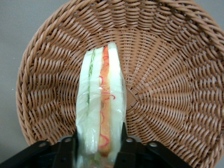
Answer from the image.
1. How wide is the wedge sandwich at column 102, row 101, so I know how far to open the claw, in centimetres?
About 5.4 centimetres, judging by the image.
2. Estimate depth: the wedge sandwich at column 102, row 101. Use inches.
It's roughly 5.5 inches from the lens.
